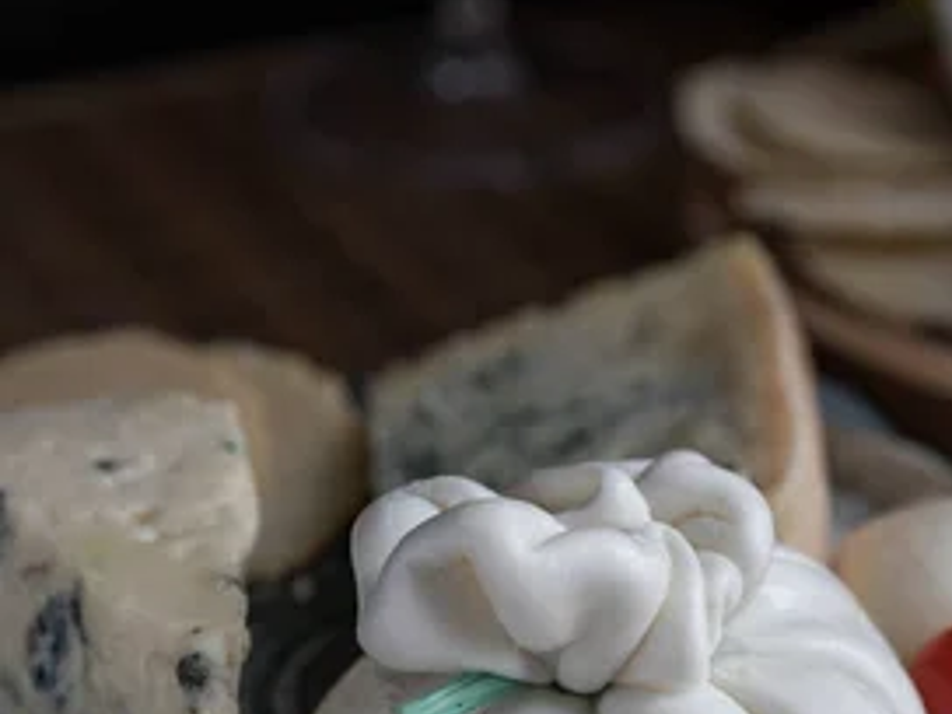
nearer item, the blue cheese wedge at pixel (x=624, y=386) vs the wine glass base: The blue cheese wedge
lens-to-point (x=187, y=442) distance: 649 millimeters
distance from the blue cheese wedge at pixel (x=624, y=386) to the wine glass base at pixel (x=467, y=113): 219 millimeters
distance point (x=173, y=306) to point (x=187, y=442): 177 millimeters
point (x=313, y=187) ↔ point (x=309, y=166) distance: 9 millimeters
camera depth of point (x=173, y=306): 824 millimeters
